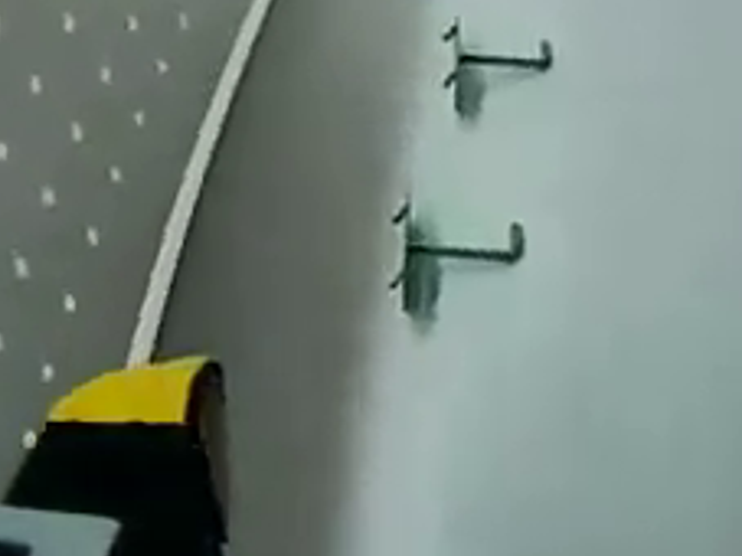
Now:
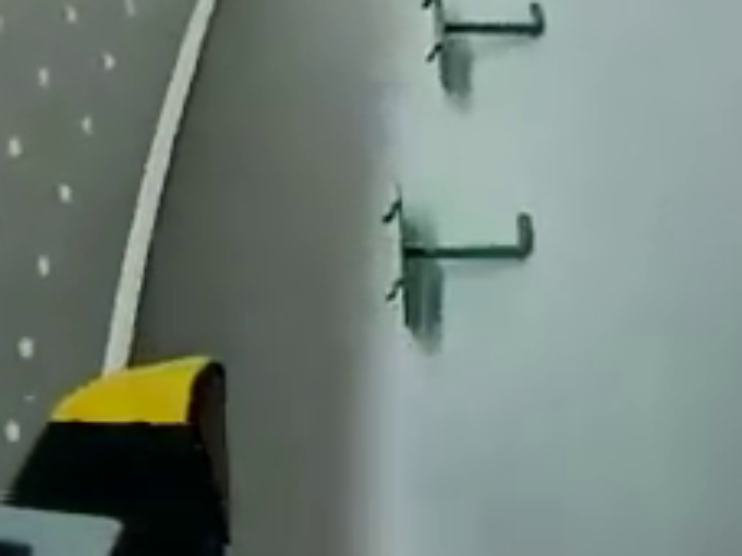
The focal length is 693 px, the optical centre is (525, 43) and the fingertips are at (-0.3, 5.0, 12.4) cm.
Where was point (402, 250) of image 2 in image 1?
[406, 247]
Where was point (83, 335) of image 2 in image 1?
[114, 316]
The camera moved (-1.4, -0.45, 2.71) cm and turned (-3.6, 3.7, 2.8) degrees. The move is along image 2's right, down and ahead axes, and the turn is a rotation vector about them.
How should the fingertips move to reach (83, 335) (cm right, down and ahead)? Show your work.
Match in image 1: (114, 316)
Lens distortion: too large to triangulate
Depth ~ 17.4 cm
Right of the camera ~ -14.1 cm
Down from the camera ~ 9.3 cm
Offset = (right, down, depth) - fingertips = (-14.1, 9.3, 17.4) - (-0.3, 5.0, 12.4) = (-13.8, 4.3, 5.0) cm
Between the fingers? no
